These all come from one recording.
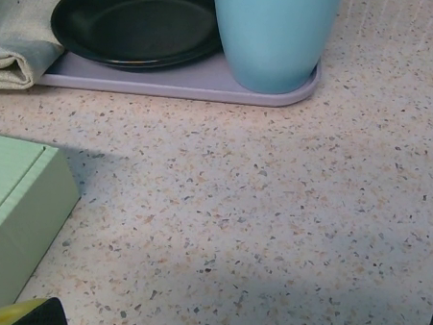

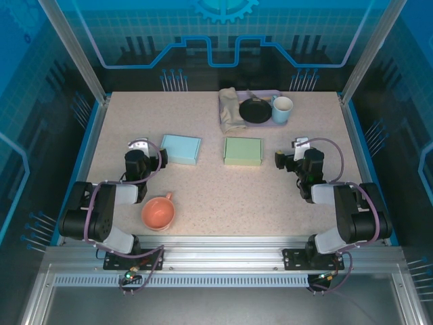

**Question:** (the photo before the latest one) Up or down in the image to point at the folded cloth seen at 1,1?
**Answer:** Up

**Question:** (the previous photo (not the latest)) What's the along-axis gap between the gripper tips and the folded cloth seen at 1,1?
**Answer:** 24.6cm

